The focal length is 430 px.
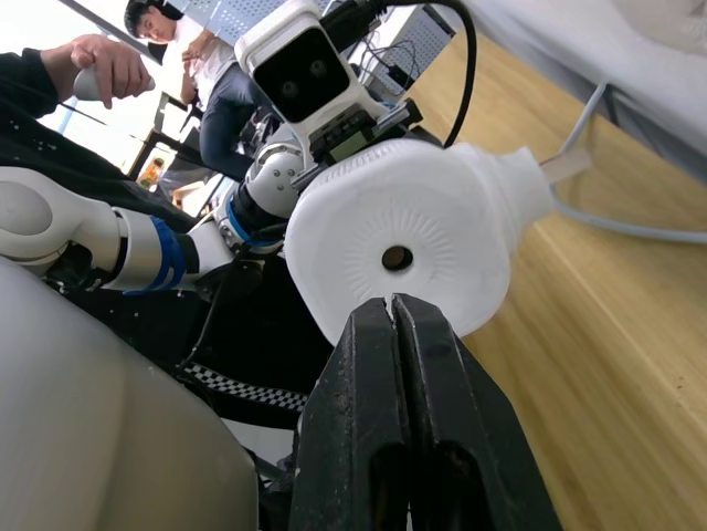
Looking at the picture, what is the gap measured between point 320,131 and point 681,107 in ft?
0.939

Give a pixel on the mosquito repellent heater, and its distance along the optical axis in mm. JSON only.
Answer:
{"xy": [409, 243], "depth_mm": 133}

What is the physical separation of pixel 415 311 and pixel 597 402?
10.03 inches

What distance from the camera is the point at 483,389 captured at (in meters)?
0.066

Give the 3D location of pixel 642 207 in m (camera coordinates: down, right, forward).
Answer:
(-0.040, 0.211, 0.308)

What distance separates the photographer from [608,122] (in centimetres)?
36.3

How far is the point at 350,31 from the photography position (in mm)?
213

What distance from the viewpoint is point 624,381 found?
0.268 m

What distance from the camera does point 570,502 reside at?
26.3 centimetres

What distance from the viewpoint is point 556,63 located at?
0.477 metres

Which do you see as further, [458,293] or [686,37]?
[686,37]

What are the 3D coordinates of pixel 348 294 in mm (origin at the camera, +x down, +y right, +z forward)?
(10, -1, 140)

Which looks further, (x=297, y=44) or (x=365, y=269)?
(x=297, y=44)

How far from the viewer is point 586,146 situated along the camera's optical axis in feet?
1.195

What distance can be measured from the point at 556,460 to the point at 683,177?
21.5cm

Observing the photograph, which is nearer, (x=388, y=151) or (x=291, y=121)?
(x=388, y=151)

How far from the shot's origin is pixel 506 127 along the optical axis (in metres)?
0.454
